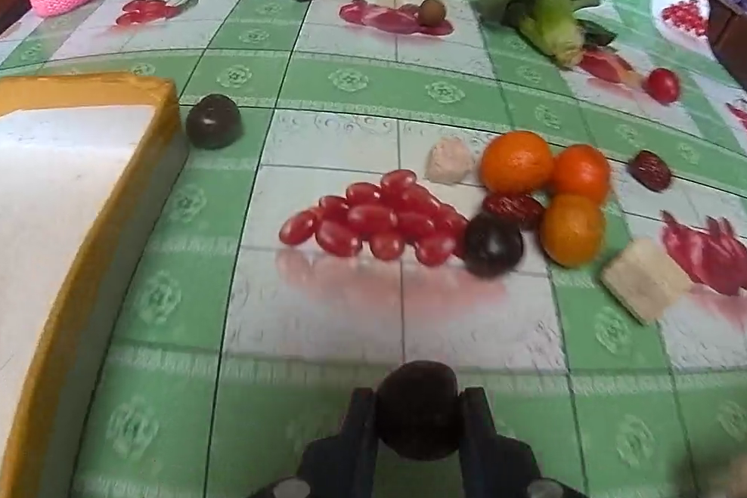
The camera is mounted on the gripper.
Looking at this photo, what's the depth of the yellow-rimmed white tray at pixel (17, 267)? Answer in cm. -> About 14.9 centimetres
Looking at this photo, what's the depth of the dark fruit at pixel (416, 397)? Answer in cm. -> About 11.2 centimetres
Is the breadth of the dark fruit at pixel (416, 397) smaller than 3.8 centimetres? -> Yes
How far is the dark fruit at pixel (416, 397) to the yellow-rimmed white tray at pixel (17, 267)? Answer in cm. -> About 18.3 centimetres
